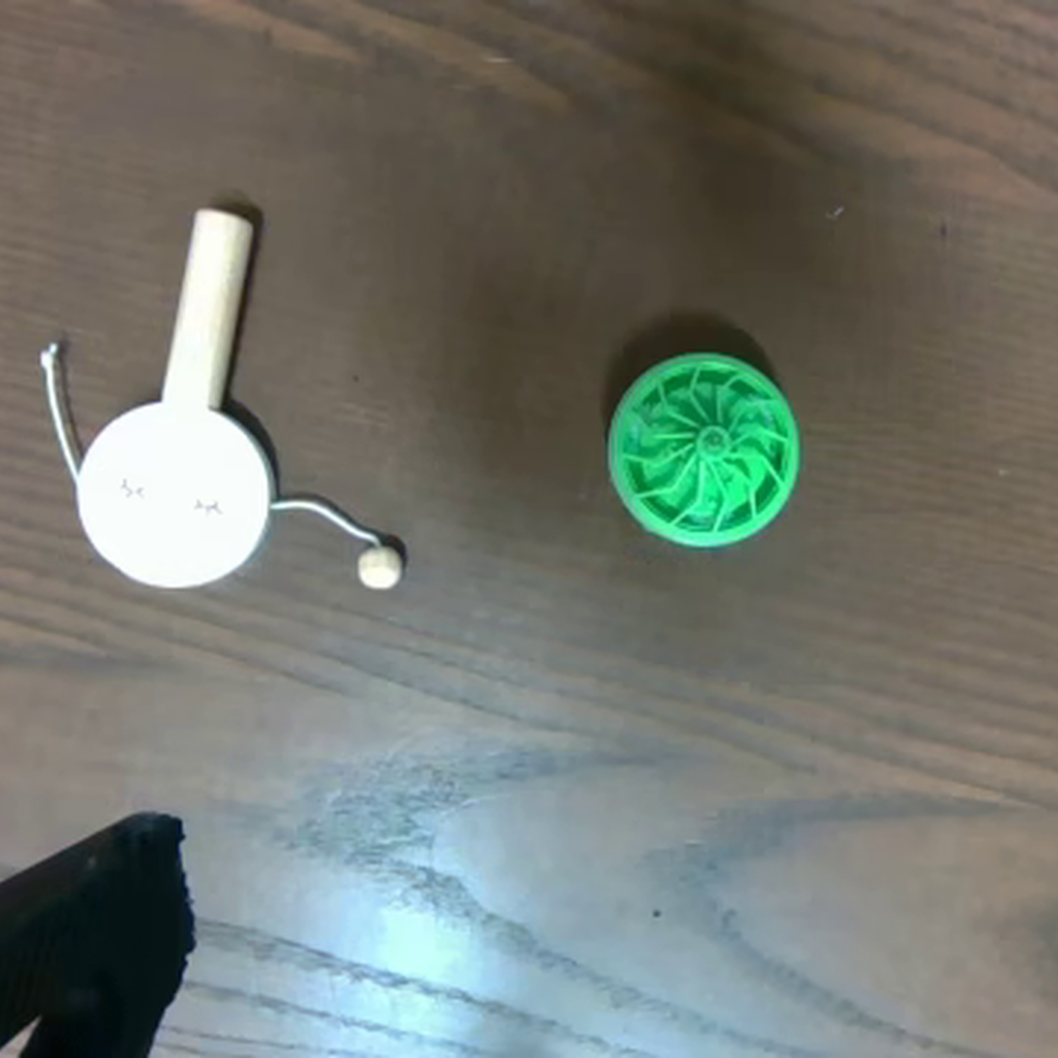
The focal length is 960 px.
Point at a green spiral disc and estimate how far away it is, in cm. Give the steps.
Position in the image: (703, 430)
Endpoints: (703, 354), (703, 545)
Apparent size = 545 - 354 = 191 px
Actual size ≈ 5.1 cm
Distance from the camera = focal length * actual size / apparent size = 960 * 5.1 / 191 = 25.6 cm
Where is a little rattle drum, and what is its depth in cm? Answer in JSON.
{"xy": [174, 480], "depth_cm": 25.8}
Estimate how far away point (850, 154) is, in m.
0.287
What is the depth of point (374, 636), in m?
0.272
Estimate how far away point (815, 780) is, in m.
0.281
